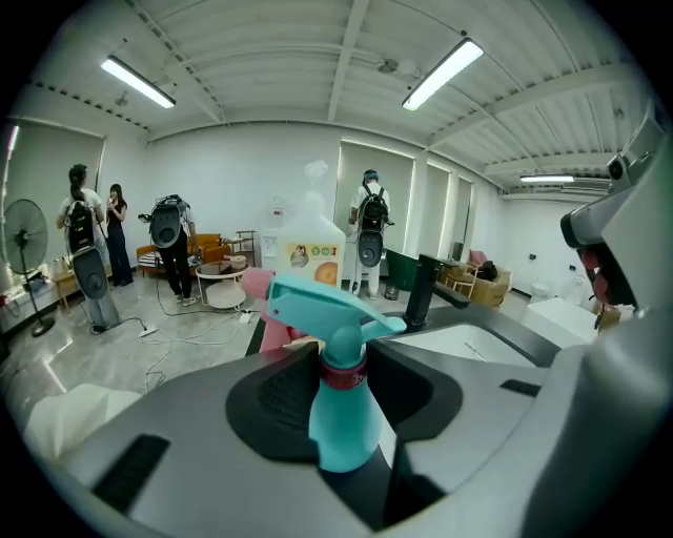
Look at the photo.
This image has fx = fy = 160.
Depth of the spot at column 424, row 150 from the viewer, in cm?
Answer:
243.4 centimeters.
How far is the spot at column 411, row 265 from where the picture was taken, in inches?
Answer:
92.4 inches.
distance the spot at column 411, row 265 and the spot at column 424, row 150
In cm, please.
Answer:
228.9 centimeters.
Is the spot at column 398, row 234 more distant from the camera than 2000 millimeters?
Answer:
Yes.
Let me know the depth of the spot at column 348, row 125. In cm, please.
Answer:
200.9 centimeters.
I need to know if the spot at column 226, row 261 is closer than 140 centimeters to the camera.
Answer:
No.
